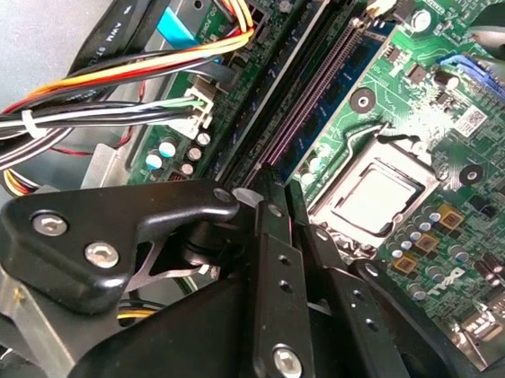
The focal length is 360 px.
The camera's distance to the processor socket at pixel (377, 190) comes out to 7 inches.
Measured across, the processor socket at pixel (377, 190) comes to 2 inches.
